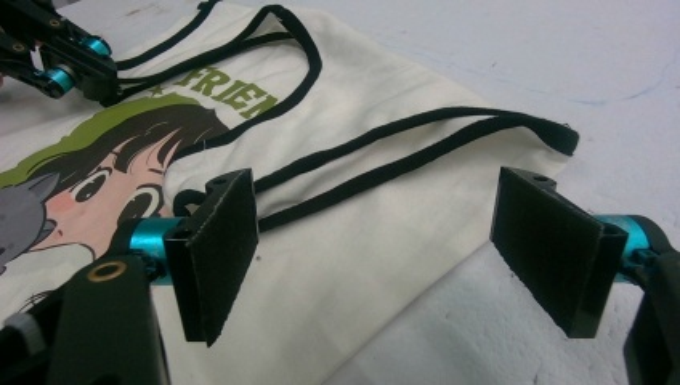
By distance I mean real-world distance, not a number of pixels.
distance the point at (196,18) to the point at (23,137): 18.4 centimeters.
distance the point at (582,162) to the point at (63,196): 25.3 centimeters.
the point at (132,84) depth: 25.8 centimeters.
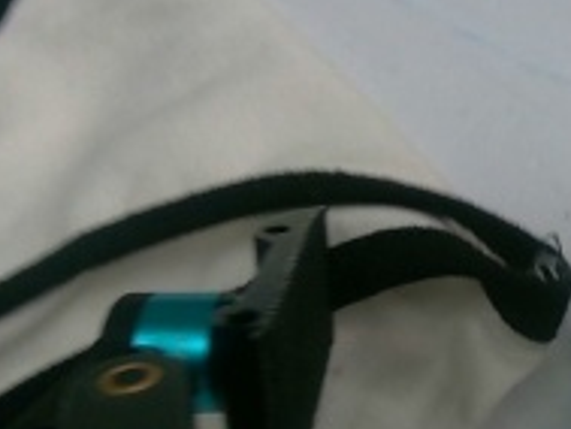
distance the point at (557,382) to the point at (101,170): 9.7 centimeters.
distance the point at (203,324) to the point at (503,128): 8.1 centimeters.
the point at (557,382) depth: 10.0 centimeters.
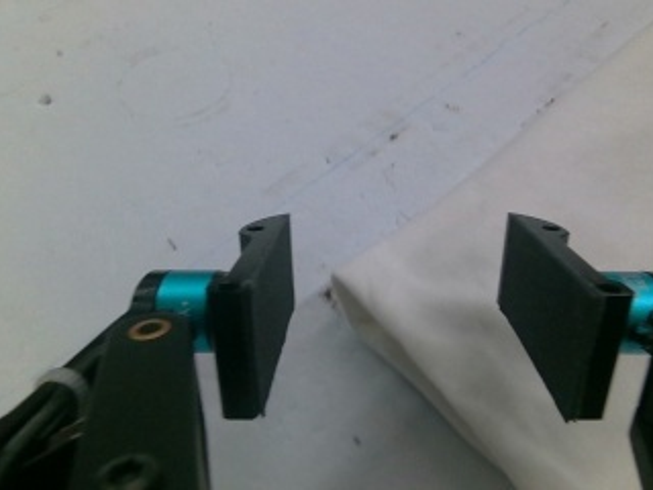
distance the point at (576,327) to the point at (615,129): 14.5 centimeters.
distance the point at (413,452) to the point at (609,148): 14.5 centimeters.
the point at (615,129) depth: 17.9 centimeters.
